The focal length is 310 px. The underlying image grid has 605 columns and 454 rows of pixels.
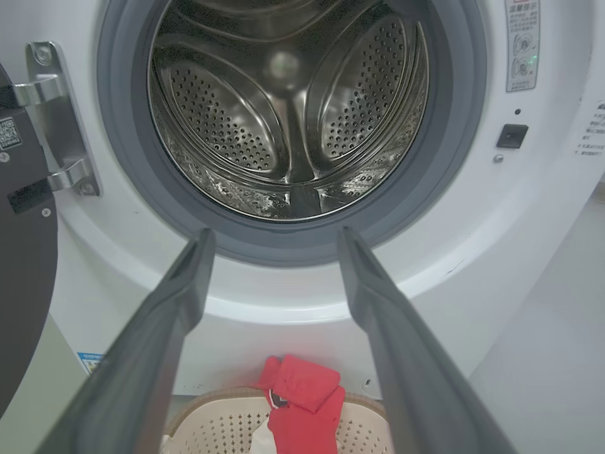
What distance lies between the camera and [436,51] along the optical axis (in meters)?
0.280

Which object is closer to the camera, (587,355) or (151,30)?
(151,30)

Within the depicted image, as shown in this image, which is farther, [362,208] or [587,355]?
[587,355]

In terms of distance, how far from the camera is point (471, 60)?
0.851ft

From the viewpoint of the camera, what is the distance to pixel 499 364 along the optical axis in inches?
25.77

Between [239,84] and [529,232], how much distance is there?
54.5 cm

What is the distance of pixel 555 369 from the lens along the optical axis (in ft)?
2.136

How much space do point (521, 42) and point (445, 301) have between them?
0.284 meters

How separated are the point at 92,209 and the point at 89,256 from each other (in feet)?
0.180

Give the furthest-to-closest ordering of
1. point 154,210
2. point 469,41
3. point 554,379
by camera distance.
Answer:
point 554,379, point 154,210, point 469,41

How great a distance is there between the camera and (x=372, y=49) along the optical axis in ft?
2.031

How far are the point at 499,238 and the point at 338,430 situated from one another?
13.35 inches

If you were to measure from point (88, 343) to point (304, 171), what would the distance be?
527 mm

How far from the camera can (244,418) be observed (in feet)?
1.448

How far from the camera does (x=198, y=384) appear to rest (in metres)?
0.498

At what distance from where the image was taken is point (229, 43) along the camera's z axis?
1.865ft

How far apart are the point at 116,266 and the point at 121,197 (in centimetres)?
8.6

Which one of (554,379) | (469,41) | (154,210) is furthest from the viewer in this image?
(554,379)

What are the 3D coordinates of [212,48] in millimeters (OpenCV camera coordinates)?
(-172, -341, 573)

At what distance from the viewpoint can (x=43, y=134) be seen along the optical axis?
26.8 centimetres

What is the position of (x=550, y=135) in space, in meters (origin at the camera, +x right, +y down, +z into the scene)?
(0.227, -0.084, 0.292)

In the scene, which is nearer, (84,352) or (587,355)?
(84,352)

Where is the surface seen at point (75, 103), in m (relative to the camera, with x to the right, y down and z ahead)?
(-0.206, -0.112, 0.263)
